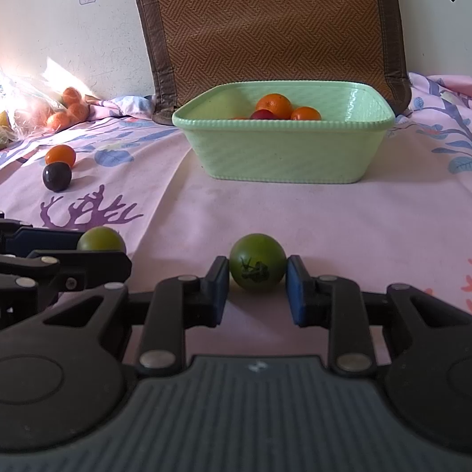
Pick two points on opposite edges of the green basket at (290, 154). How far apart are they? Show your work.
True size ≈ 15.0 cm
Opposite edges: (180, 129), (386, 133)
Apparent size = √((386 − 180)² + (133 − 129)²) = 206 px
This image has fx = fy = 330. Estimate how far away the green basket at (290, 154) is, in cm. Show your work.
Depth = focal length × true size / apparent size = 330 × 15.0 / 206 = 24.0 cm
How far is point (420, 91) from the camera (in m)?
0.43
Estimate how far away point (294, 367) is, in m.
0.05
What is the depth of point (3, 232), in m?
0.14
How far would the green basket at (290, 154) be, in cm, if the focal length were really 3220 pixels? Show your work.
Depth = focal length × true size / apparent size = 3220 × 15.0 / 206 = 234.5 cm
